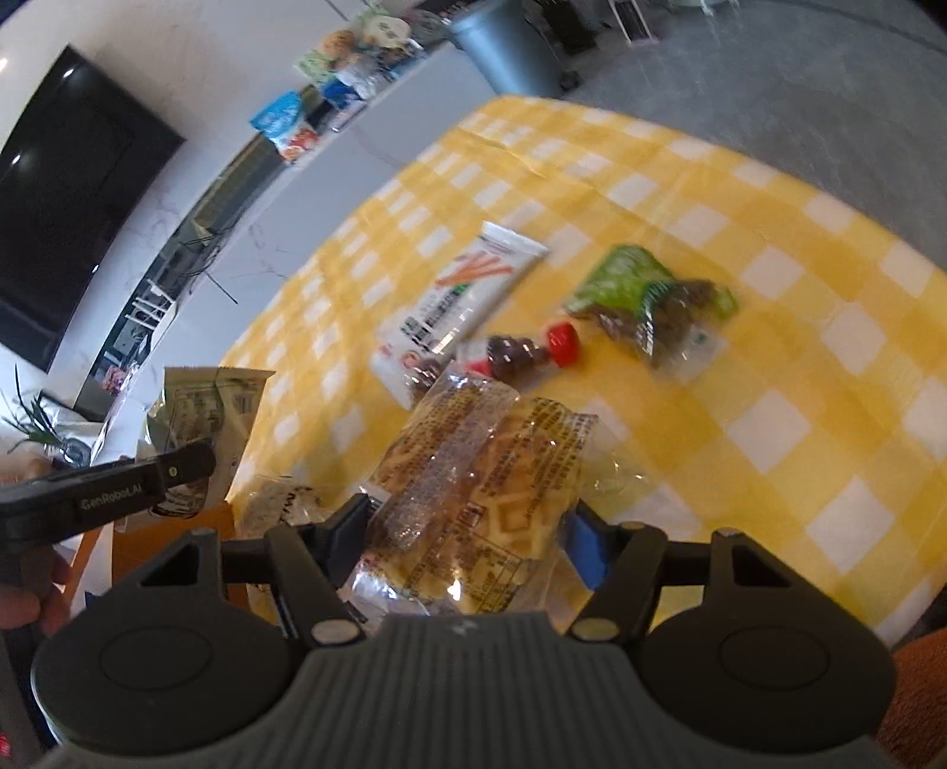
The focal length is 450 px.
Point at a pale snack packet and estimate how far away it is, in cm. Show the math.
Pixel: (478, 278)
Edges: (384, 385), (517, 233)
Size in pixels = sqrt((517 - 384)**2 + (385 - 233)**2) = 202 px
Real size ~ 13.2 cm
Distance = focal length * real size / size in pixels = 450 * 13.2 / 202 = 29.4 cm
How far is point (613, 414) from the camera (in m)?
0.188
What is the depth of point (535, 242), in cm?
26.3
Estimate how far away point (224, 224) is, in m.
1.440
